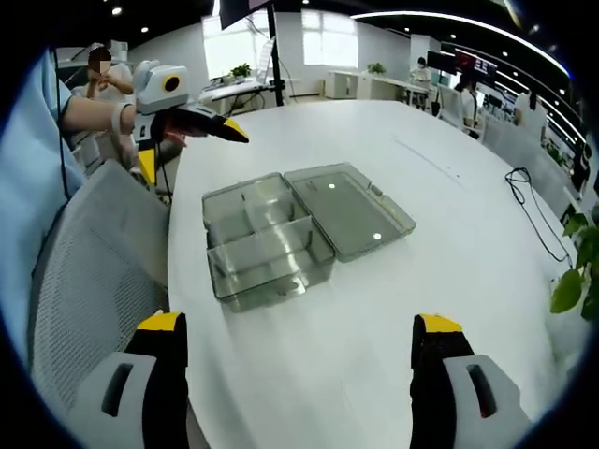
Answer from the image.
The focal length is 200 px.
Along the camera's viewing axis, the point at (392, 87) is 9.4 ft out.
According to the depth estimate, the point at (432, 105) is 8.1 ft from the camera.
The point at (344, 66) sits 12.1 ft from the camera.
